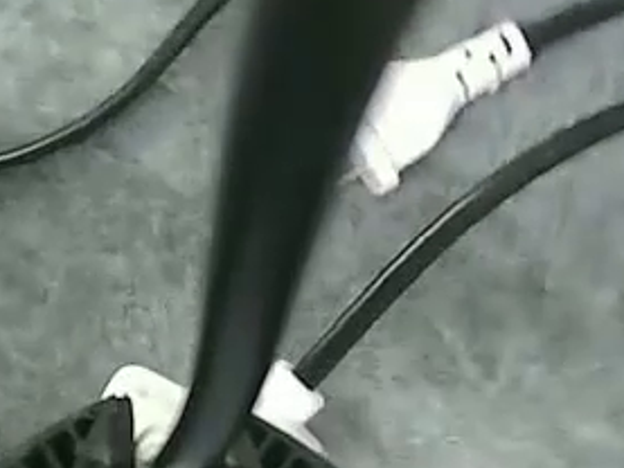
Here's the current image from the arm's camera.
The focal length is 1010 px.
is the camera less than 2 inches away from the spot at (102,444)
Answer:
No
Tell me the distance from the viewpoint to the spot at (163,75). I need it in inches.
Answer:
7.9
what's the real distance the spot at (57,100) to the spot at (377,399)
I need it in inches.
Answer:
3.4
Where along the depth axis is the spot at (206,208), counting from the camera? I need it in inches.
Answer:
7.9
